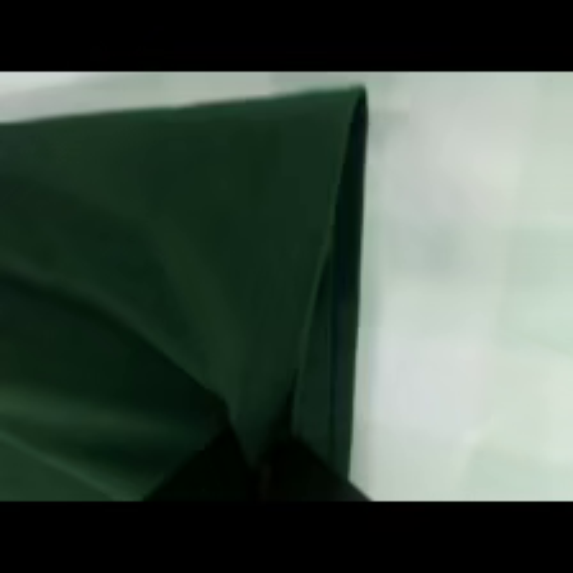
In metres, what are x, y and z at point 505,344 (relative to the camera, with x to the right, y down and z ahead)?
(0.091, 0.009, 0.209)

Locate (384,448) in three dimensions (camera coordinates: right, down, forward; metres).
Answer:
(0.057, 0.055, 0.247)

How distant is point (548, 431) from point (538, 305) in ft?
0.161

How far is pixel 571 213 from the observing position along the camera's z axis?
7.27 inches

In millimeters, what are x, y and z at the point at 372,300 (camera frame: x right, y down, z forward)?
(47, -7, 223)

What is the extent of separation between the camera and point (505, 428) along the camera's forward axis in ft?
0.725

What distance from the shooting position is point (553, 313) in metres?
0.198

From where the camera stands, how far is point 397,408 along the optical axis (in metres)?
0.237

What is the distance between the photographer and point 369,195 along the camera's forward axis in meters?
0.207

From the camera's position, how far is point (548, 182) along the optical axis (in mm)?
184

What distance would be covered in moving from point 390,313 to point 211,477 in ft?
0.361

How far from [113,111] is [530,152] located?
15.4cm

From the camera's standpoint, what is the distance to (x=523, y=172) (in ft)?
0.609

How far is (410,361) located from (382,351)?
0.011m

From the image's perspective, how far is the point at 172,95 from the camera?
0.223 metres

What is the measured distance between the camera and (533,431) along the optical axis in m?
0.217

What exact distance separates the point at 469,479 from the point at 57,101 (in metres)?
0.229
